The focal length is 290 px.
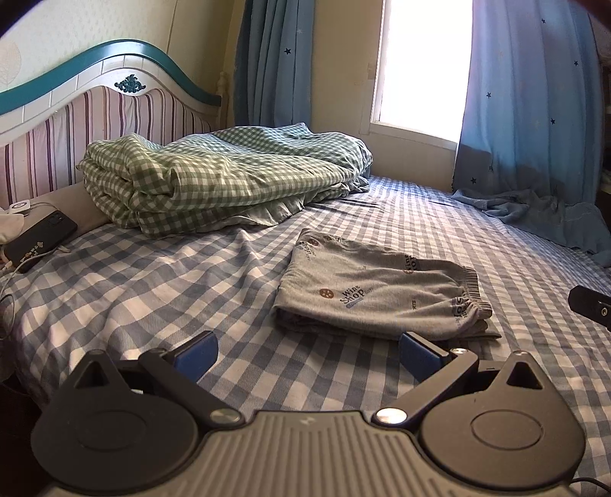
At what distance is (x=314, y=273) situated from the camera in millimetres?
359

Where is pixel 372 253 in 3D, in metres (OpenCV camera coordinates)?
(0.099, -0.018, 0.435)

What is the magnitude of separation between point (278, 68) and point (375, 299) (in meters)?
1.41

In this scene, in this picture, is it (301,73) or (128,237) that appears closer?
(128,237)

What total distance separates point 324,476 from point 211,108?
172.6cm

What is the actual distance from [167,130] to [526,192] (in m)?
1.84

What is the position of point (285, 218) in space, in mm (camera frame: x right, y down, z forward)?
(-53, -103, 635)

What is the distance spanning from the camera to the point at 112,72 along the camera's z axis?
68.4 cm

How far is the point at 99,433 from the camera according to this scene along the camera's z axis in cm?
4.2

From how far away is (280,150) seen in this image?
0.93 metres

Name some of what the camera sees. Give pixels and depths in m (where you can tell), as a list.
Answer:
- green-and-white gingham quilt (222,180): 0.488 m
- blue-and-white checked bed sheet (153,291): 0.320 m
- striped headboard (96,119): 0.670 m
- bright window (424,65)
- black phone (40,239)

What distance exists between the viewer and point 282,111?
133.8cm

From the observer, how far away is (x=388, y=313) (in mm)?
311

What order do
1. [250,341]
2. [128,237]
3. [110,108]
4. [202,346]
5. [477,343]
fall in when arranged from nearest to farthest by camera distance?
[202,346], [250,341], [477,343], [128,237], [110,108]

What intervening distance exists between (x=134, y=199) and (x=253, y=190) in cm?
24.0

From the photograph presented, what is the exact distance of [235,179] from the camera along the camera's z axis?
1.716 feet

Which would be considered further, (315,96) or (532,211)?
(315,96)

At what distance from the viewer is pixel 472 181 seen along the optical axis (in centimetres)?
134.5
